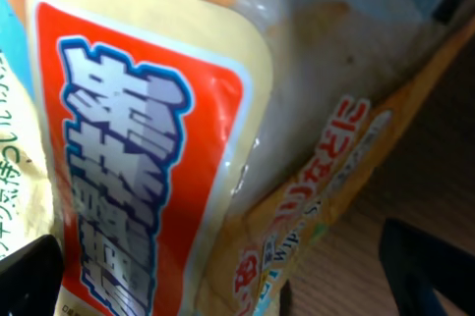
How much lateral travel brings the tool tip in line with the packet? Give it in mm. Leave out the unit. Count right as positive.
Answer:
-7
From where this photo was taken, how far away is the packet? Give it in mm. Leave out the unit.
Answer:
53
